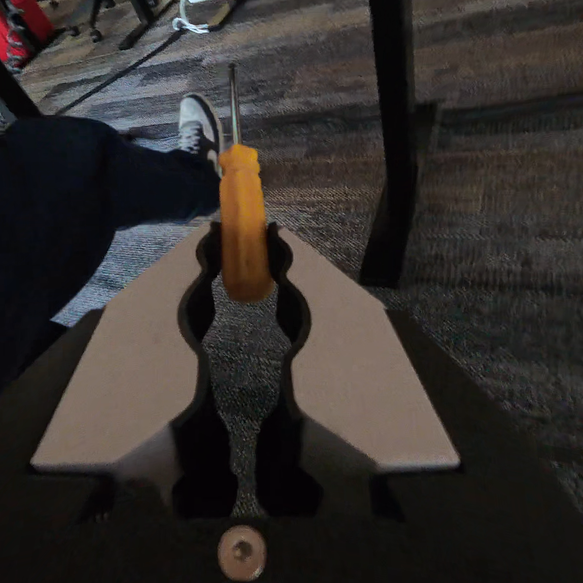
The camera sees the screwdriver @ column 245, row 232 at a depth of 0.136 m.
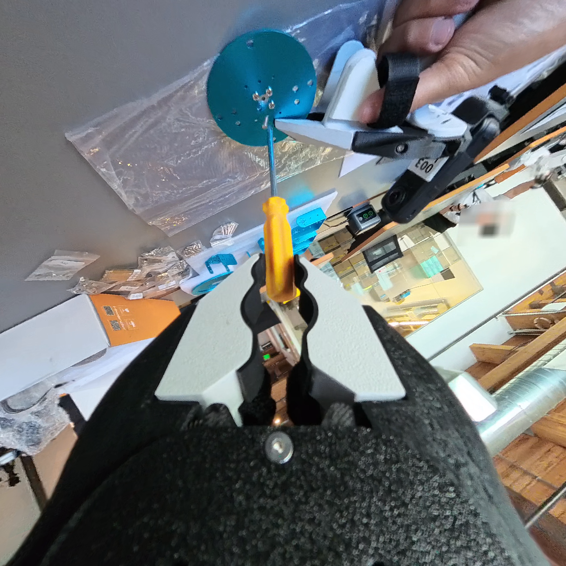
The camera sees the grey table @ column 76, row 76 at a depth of 0.124 m.
